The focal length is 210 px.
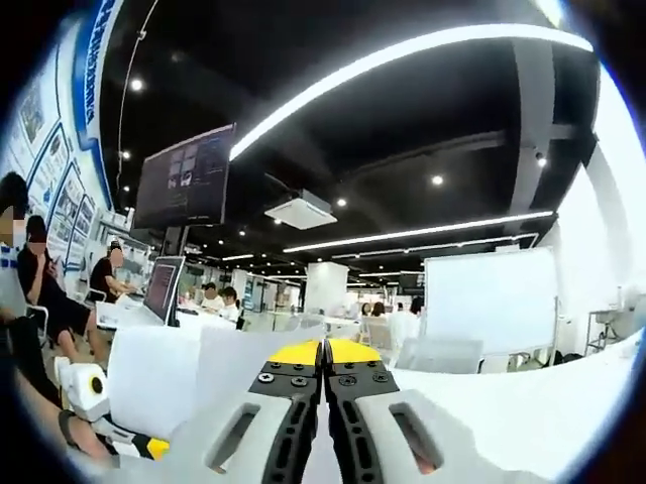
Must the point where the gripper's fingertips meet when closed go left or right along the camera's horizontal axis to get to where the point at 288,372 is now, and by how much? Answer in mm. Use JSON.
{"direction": "left", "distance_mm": 26}

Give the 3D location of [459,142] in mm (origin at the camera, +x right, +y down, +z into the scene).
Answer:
(1726, -1299, 2056)

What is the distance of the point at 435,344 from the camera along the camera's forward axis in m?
0.887

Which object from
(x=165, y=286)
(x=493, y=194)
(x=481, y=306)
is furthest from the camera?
(x=493, y=194)

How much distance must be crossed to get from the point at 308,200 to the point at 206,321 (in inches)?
90.05

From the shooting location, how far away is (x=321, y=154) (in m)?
2.800

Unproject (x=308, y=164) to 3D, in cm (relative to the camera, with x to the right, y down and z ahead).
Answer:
(-22.3, -119.8, 301.0)

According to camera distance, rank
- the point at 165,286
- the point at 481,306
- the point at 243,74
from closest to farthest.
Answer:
the point at 165,286
the point at 481,306
the point at 243,74

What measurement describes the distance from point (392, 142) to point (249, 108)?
6.003 feet

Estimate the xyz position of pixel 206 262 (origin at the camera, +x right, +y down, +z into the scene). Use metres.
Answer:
(-3.117, 0.468, 5.066)

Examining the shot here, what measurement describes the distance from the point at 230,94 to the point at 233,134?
1.961 metres

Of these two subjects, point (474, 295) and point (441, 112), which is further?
point (441, 112)

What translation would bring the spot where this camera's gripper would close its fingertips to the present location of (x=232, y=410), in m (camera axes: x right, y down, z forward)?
(-0.041, -0.001, -0.078)

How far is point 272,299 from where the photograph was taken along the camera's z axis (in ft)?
16.733

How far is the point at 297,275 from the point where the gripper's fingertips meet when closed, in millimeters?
5255

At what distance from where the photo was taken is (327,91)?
1.358 m

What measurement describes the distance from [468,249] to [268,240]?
5.403 meters

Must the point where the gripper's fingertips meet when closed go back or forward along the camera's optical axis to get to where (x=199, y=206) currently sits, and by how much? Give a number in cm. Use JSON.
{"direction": "forward", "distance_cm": 49.2}

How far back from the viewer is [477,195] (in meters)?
2.919

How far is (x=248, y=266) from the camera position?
17.147ft

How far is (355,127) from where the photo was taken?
7.506 ft

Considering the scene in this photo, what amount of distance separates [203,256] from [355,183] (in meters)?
4.274

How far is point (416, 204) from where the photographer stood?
138.94 inches

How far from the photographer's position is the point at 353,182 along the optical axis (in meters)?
3.240

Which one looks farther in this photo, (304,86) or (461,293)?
(304,86)

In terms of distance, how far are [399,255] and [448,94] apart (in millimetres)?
4380

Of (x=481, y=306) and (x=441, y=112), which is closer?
(x=481, y=306)
